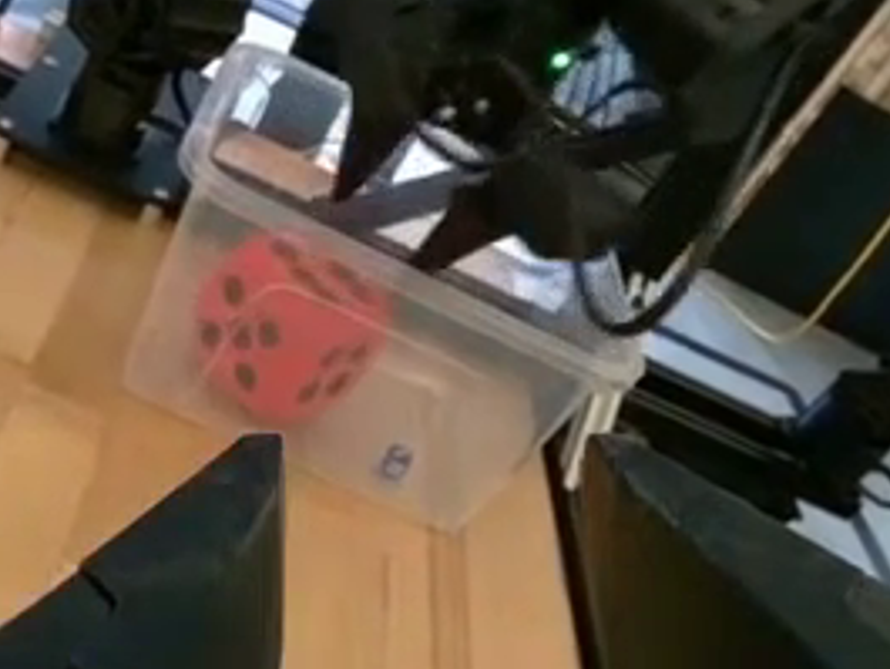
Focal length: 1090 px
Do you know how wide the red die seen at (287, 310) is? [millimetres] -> 94 mm.
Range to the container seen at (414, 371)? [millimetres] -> 566 mm.
